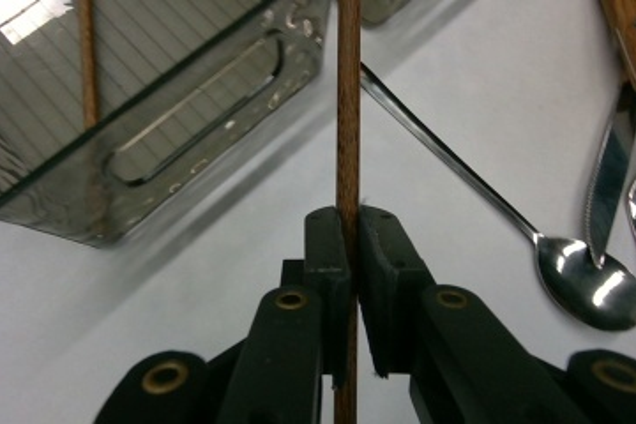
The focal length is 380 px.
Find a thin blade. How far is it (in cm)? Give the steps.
Location: (613, 158)
Endpoints: (595, 170), (624, 177)
Apparent size = √((624 - 595)² + (177 - 170)²) = 30 px
Real size ≈ 1.5 cm
Depth = focal length · real size / apparent size = 380 · 1.5 / 30 = 19.0 cm
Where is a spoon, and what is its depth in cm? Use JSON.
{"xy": [601, 295], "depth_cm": 17.7}
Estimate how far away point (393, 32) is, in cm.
21.7
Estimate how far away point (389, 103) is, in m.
0.206
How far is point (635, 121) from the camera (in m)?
0.206
